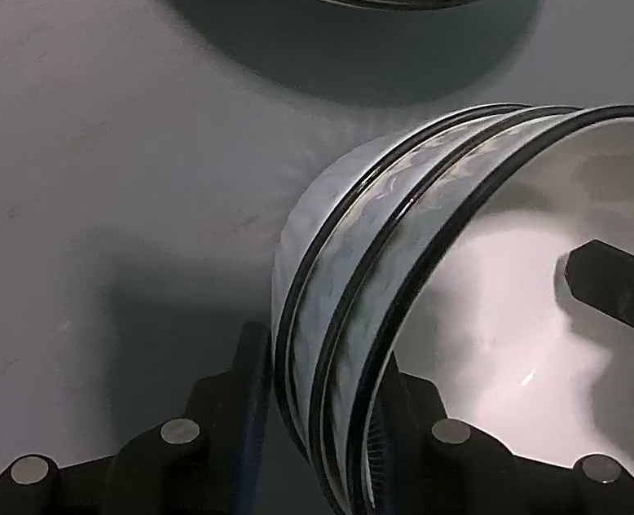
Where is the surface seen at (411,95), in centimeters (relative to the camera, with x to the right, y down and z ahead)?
(3.1, -5.2, 15.5)

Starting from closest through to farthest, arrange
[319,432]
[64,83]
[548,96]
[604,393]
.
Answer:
[319,432], [64,83], [604,393], [548,96]

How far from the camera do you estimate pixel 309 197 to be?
14.3 cm

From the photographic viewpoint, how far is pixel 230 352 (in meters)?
0.156

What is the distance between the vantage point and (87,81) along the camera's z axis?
0.121 m

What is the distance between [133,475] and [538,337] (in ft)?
0.436

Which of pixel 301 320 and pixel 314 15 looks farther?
pixel 314 15

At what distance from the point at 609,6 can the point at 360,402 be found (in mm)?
211

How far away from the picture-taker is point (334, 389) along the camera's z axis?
0.090m

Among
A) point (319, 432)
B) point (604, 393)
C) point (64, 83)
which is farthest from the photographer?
point (604, 393)

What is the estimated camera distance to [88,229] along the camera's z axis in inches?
5.15

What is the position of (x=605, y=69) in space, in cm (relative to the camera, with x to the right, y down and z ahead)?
(13.0, -8.1, 18.6)

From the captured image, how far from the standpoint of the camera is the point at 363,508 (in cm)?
8.9

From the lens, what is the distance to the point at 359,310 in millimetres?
87

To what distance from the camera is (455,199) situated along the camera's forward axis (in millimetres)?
79

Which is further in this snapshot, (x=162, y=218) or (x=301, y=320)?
(x=162, y=218)

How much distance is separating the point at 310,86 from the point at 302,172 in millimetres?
26

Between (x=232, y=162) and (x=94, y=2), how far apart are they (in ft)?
0.203

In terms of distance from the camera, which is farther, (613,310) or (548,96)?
(548,96)

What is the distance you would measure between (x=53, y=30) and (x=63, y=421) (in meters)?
0.119

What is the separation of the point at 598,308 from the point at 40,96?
6.76 inches

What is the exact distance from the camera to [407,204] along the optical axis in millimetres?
89

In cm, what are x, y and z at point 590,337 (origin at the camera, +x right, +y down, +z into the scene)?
(9.2, 2.9, 15.1)
